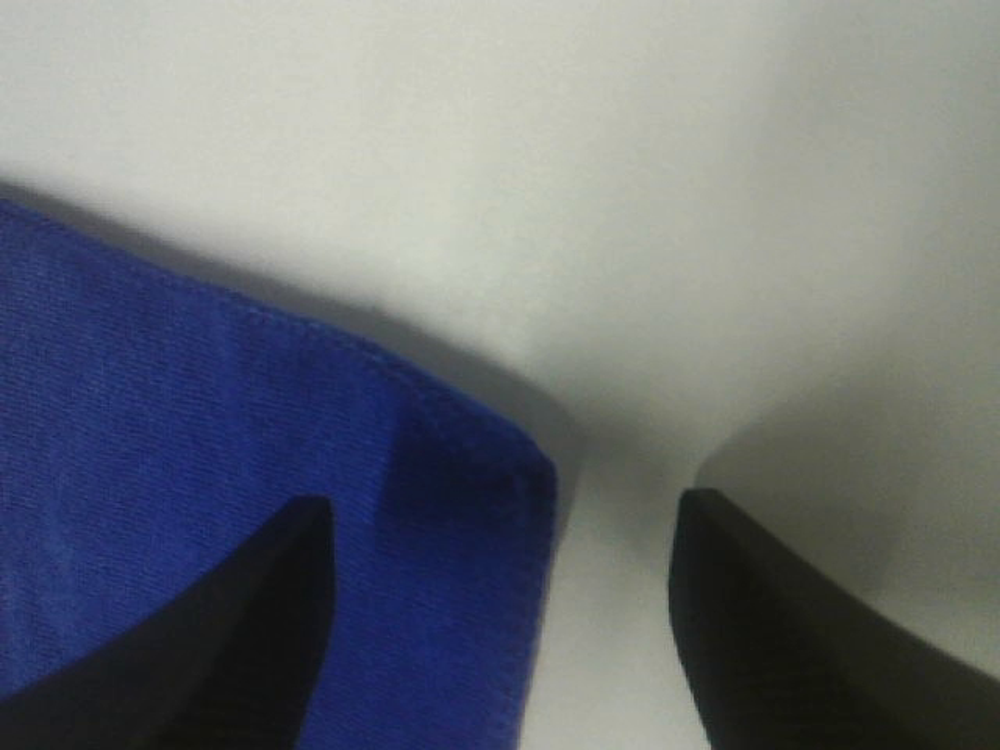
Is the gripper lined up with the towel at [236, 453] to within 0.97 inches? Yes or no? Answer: no
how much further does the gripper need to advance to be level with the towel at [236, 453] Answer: 0.031 metres
